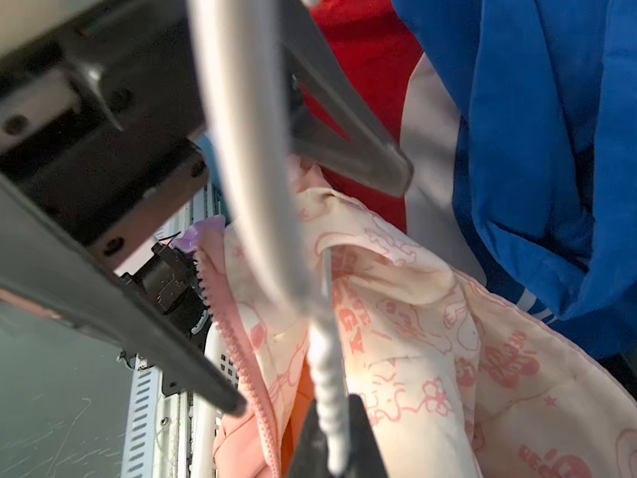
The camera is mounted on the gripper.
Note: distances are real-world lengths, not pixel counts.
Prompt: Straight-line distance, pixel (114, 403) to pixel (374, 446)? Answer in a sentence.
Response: It comes to 584 millimeters.

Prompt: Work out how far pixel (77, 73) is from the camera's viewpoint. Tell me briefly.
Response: Estimated at 102 millimeters.

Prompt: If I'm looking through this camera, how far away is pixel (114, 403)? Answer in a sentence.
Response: Pixel (114, 403) sits about 552 millimeters away.

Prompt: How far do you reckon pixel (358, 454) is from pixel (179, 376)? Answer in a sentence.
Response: My estimate is 64 millimeters.

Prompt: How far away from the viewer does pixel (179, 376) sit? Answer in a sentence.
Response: I'd say 118 millimeters.

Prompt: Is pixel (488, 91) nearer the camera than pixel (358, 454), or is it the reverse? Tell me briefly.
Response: Should be pixel (358, 454).

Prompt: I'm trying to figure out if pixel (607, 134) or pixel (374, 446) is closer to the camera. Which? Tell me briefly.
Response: Should be pixel (374, 446).

